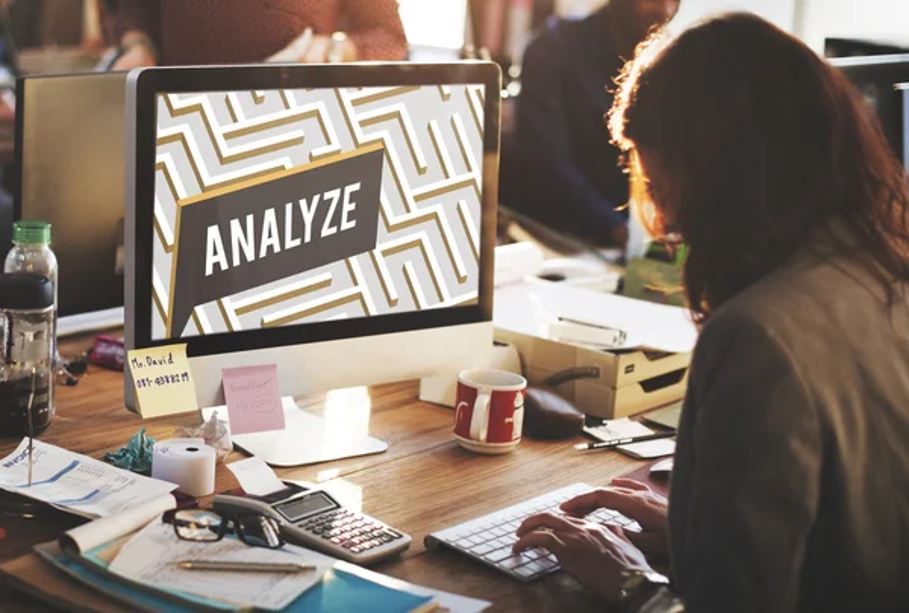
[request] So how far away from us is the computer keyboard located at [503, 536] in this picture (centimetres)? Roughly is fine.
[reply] 213 centimetres
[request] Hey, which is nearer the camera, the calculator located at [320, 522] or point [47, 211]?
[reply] the calculator located at [320, 522]
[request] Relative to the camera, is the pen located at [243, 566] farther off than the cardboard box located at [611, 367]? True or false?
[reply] false
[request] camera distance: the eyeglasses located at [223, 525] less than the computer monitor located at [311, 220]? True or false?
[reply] true
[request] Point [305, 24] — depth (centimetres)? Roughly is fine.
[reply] 299 centimetres
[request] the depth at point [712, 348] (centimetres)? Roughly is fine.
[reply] 182 centimetres
